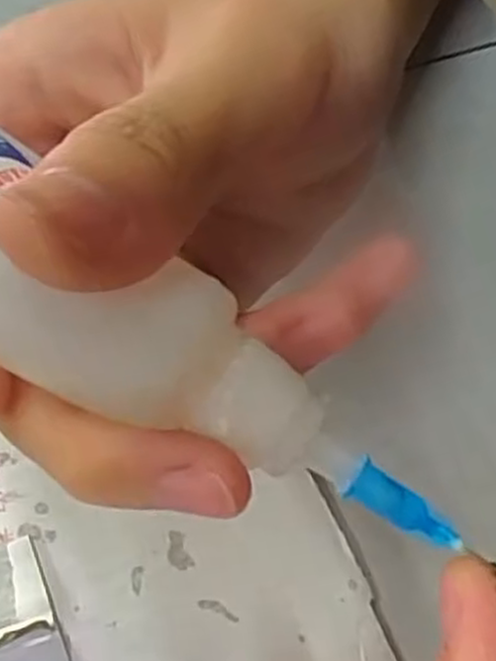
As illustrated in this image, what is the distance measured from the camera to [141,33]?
0.13 metres

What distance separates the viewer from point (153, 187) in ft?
0.33

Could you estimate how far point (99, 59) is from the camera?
12.9 cm

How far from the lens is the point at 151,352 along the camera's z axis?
0.331 feet

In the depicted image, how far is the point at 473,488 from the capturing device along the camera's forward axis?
18.7 cm

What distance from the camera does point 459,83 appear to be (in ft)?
0.86

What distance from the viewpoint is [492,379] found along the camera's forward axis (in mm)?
205

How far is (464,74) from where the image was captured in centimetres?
26.7

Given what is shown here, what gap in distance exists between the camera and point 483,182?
23.7 centimetres
